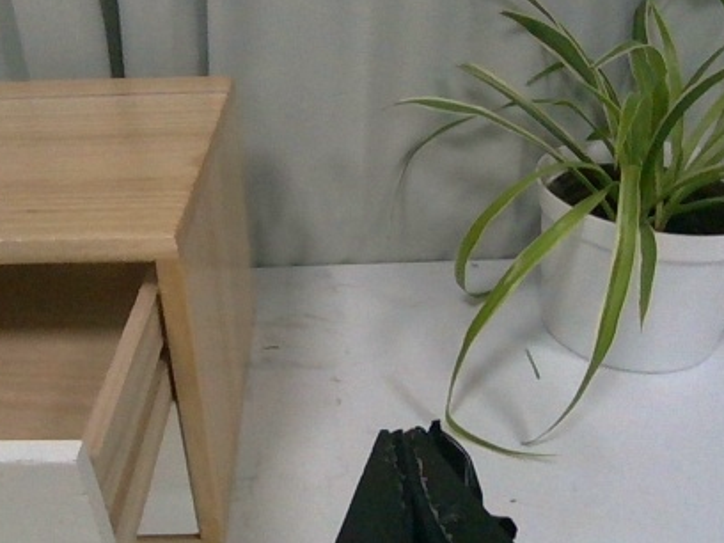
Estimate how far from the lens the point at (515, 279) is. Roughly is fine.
49 centimeters
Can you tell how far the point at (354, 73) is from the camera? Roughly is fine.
59 centimeters
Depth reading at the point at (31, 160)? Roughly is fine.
38 centimeters
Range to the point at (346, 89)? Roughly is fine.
60 centimeters
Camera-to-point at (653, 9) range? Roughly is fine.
57 centimeters
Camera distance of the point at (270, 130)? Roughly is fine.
62 centimeters
